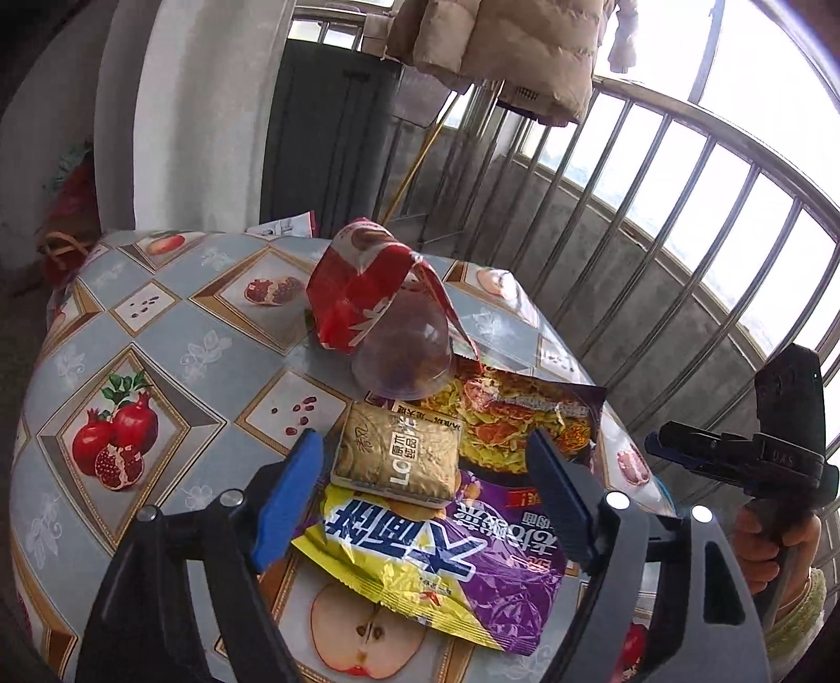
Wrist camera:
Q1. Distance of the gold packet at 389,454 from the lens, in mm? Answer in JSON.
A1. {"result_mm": 184}

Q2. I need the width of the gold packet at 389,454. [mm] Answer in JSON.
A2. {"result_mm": 74}

